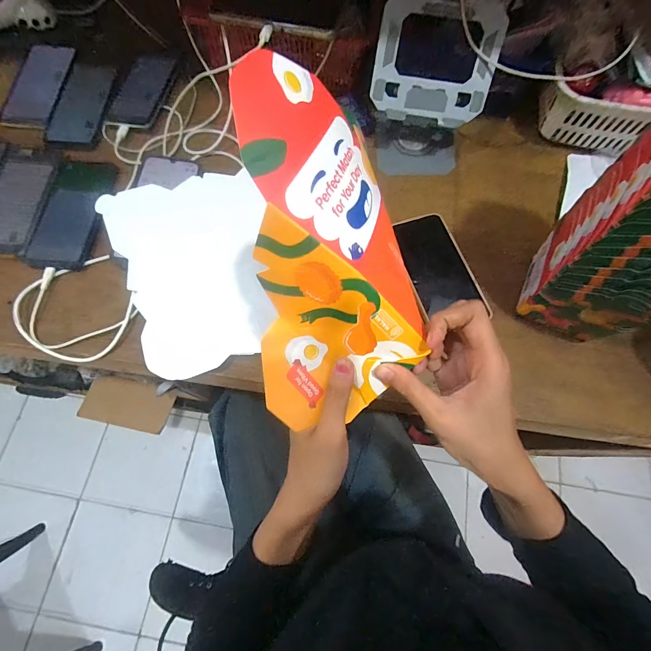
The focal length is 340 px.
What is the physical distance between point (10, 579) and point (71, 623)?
0.736 ft

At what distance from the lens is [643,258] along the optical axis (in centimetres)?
26.6

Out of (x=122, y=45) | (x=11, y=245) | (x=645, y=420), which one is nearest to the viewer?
(x=645, y=420)

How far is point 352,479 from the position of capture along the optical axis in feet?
1.77

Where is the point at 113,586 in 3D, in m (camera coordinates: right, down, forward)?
(-0.590, 0.727, 0.909)

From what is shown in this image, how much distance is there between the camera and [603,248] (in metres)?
0.28

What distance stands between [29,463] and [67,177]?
3.601 feet

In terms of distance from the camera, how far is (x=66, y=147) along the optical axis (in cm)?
48.3

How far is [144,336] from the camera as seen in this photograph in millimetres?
395

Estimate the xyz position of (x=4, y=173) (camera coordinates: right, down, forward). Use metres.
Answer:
(-0.431, -0.203, 0.461)

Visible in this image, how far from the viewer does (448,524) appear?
490mm

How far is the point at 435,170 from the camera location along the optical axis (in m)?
0.50

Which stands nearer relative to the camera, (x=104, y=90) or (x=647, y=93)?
(x=647, y=93)

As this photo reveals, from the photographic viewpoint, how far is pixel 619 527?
1.00 m

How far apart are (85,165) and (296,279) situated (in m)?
0.45

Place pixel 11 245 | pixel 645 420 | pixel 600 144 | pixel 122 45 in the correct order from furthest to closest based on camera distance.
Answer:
pixel 122 45 > pixel 600 144 > pixel 11 245 > pixel 645 420

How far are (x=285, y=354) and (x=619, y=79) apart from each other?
547 millimetres

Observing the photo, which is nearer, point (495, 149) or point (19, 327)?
point (19, 327)

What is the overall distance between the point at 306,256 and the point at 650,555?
1410 millimetres

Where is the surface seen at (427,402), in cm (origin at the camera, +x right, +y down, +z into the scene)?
(7.2, 5.5, 23.6)

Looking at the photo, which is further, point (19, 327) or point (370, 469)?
point (370, 469)

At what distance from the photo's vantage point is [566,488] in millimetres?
1042

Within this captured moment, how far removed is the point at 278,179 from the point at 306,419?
0.16 m
